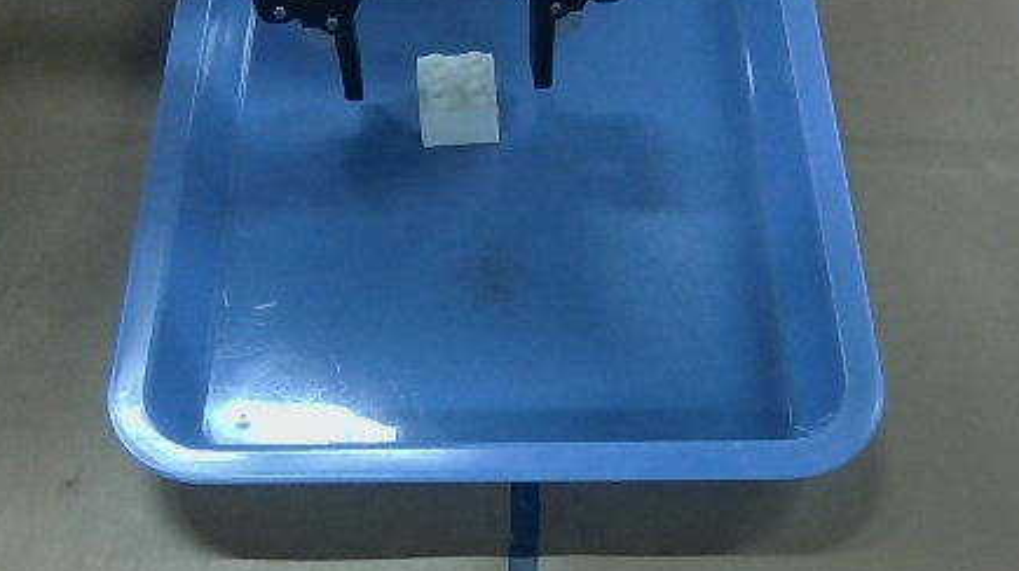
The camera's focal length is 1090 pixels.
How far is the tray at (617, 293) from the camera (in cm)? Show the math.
Real size: about 26.4 cm
Edge pixels: (149, 181), (844, 175)
Size in pixels = sqrt((844 - 149)^2 + (181 - 175)^2) = 695 px
Depth = focal length * real size / size in pixels = 1090 * 26.4 / 695 = 41.4 cm
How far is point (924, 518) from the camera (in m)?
0.384
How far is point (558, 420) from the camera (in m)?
0.399
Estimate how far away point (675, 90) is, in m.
0.475
